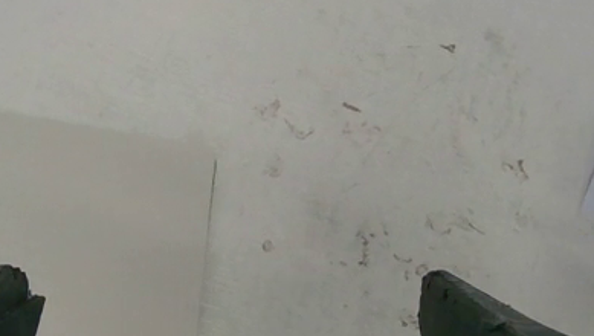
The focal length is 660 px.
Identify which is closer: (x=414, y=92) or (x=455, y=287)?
(x=455, y=287)

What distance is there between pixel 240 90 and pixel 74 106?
102mm

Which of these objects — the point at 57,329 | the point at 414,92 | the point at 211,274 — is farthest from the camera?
the point at 414,92

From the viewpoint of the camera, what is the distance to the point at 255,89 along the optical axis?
41.8cm

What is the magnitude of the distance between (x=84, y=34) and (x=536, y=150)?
311 mm

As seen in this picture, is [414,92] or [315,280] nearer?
[315,280]

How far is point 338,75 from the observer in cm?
44.0

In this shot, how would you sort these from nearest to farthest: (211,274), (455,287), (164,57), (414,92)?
(455,287)
(211,274)
(164,57)
(414,92)

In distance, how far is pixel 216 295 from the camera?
370mm

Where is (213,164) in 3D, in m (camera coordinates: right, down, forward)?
(-0.051, -0.002, 0.393)

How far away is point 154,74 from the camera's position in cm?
40.1

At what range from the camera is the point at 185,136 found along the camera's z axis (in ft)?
1.291

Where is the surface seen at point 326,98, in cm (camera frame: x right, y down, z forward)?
(1.8, -4.4, 43.3)

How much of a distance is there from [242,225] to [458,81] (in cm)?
18.9

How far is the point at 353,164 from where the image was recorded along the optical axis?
42.3 centimetres

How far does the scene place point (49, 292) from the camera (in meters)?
0.342

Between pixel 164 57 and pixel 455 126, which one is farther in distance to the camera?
pixel 455 126

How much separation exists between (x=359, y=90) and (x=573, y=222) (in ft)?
0.565

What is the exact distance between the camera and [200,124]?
1.310 feet

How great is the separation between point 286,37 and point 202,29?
0.056 m

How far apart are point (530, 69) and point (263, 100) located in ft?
0.671

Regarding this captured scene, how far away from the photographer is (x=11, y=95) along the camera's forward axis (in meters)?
0.369

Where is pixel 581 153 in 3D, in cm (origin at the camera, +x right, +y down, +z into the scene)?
(19.9, -1.0, 48.3)
